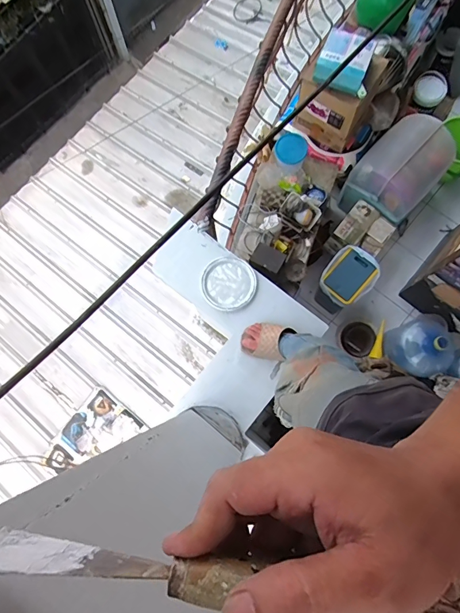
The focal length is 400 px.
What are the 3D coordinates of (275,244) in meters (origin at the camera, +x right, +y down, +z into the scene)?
(0.201, -0.278, 1.776)

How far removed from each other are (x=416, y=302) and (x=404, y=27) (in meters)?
1.419

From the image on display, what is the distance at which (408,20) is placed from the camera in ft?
6.765

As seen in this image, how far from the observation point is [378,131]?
207.2 centimetres

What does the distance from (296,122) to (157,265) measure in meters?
1.182

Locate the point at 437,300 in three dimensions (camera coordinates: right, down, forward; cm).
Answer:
(101.0, -2.9, 193.6)

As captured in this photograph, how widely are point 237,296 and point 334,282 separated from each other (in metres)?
0.704

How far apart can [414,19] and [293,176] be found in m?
1.166

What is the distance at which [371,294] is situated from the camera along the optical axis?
2122 millimetres

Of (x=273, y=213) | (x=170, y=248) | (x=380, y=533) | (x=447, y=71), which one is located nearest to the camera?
(x=380, y=533)

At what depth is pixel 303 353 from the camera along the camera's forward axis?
89.8cm

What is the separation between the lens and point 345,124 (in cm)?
182.8

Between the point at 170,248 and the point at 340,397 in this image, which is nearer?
the point at 340,397

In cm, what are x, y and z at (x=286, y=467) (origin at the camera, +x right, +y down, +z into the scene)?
(2.3, 6.7, 16.4)

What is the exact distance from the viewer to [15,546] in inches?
7.14

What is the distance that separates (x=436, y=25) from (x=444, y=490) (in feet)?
9.323

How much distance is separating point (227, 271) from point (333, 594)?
3.794 ft

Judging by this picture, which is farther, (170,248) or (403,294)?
(403,294)

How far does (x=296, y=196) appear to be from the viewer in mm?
1741

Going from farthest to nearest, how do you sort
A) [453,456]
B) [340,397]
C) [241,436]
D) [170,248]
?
[170,248] → [241,436] → [340,397] → [453,456]

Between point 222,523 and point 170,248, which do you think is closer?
point 222,523

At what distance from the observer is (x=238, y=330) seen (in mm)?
1258

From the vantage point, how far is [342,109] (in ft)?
5.734
